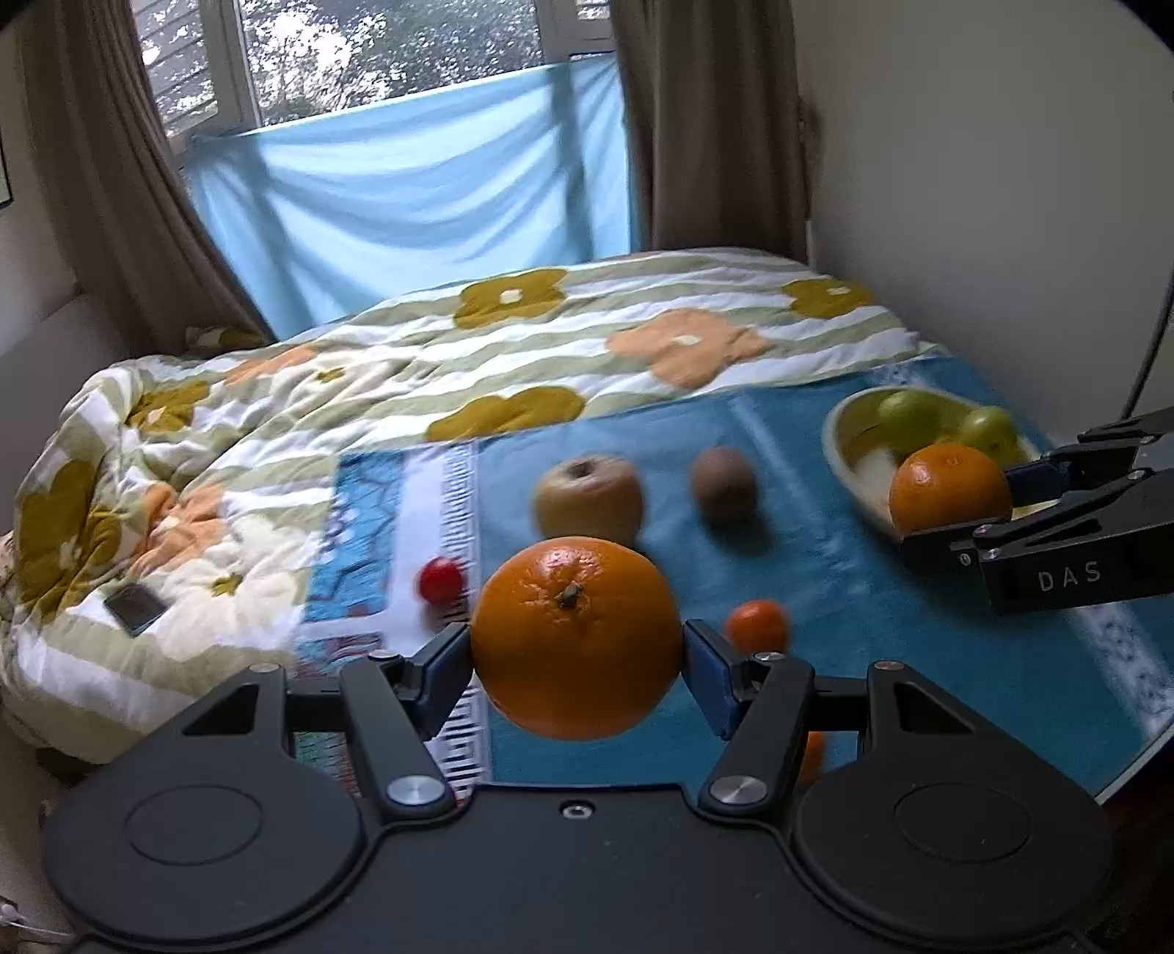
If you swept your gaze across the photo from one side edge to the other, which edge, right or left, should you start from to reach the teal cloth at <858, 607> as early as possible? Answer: Right.
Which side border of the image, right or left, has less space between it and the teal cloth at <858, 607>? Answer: Right.
